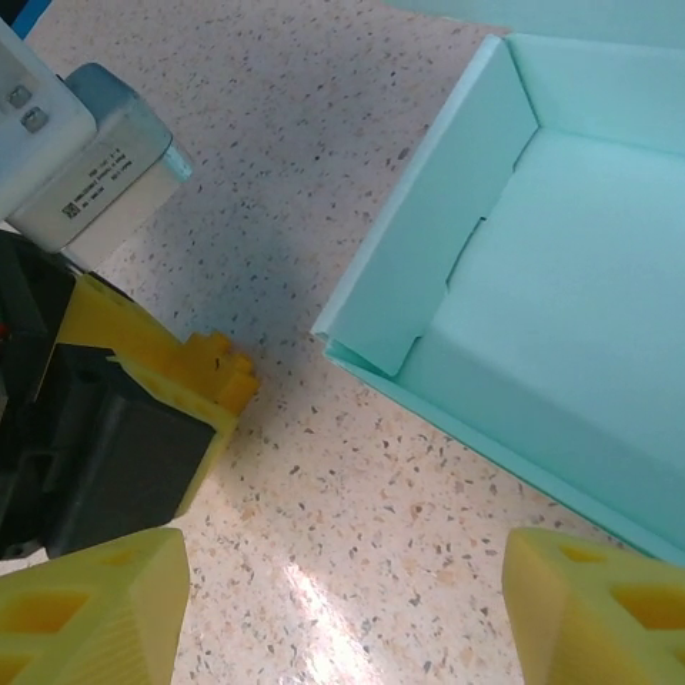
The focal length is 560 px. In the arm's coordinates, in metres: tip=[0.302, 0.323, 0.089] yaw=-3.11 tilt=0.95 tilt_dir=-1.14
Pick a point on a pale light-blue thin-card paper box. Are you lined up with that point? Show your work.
Pale light-blue thin-card paper box: pixel (564, 288)
Where the gripper would land if lowered straight down: (476, 562)
Offset right in the image ≈ 0.035 m
Offset up in the image ≈ 0.076 m
Image right, in the arm's axes = (cos(yaw), sin(yaw)) = (cos(-3.11), sin(-3.11)) = (-1.000, -0.032)
Image up, in the arm's axes = (-sin(yaw), cos(yaw)) = (0.032, -1.000)
Move = offset right × image right + offset up × image up = 0.035 × (-1.000, -0.032) + 0.076 × (0.032, -1.000) = (-0.033, -0.077) m
Goal = tip + move = (0.302, 0.323) + (-0.033, -0.077) = (0.269, 0.246) m
Length of the move = √((-0.033)² + (-0.077)²) = 0.084 m
Lined up (within 0.02 m)? 0.084 ≥ 0.02, so no
